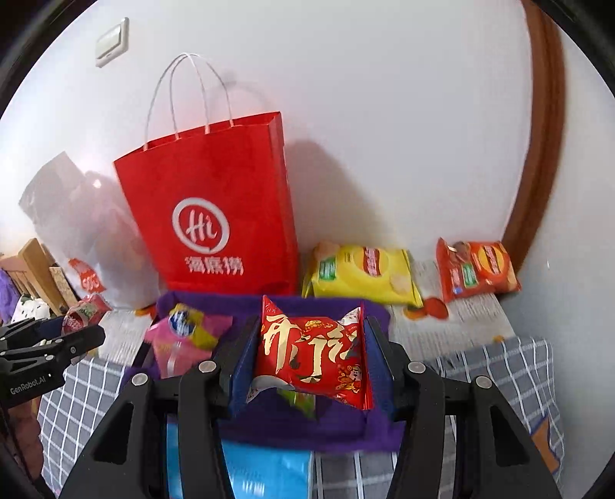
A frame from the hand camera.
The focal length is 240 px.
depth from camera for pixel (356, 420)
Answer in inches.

about 8.6 inches

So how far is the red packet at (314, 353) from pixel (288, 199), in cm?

about 25.5 centimetres

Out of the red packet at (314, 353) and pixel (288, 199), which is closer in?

the red packet at (314, 353)

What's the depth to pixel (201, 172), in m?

about 0.225 metres

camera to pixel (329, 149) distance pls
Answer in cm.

about 32.0 centimetres

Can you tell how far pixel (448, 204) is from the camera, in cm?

about 37.0 centimetres

